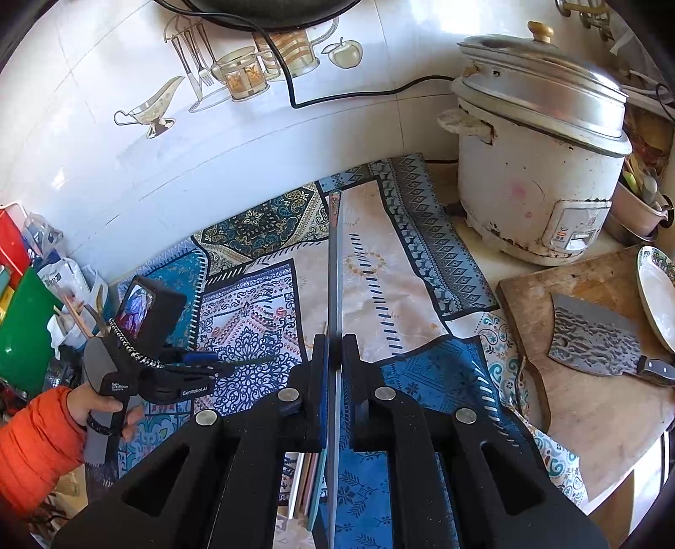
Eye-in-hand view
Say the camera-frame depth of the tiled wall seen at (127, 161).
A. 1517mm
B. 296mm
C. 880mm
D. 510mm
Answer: B
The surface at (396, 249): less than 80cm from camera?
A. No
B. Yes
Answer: B
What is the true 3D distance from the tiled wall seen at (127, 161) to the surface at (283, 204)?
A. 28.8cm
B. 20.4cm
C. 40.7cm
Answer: A
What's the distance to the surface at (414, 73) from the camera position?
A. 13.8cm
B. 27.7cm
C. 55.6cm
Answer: B
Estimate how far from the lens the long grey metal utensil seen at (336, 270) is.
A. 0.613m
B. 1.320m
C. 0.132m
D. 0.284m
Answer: C
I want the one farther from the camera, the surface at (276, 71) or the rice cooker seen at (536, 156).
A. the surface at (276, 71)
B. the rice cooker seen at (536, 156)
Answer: A
